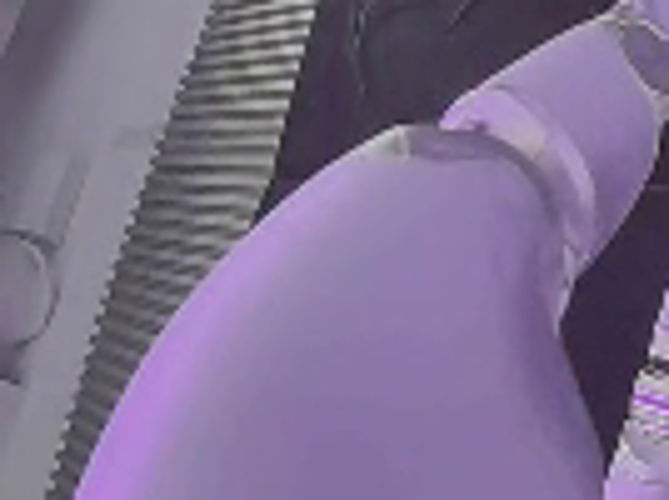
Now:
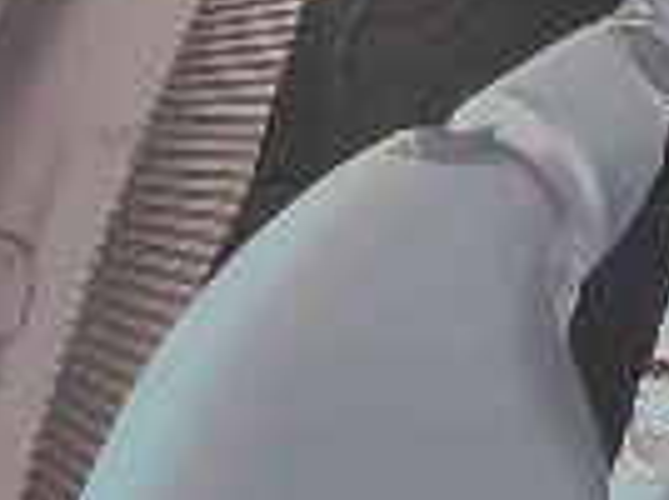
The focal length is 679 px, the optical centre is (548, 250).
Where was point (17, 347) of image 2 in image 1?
[42, 348]
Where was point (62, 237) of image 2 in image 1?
[84, 238]
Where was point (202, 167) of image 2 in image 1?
[221, 163]
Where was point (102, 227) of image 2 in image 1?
[124, 226]
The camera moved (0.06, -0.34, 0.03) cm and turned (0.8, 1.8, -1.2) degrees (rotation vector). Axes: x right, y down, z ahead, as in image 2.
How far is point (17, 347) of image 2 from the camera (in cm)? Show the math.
Match in image 1: (42, 348)
Lens distortion: too large to triangulate
Depth ≈ 117.1 cm
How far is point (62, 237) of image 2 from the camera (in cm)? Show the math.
Match in image 1: (84, 238)
Lens distortion: too large to triangulate
Depth ≈ 123.5 cm
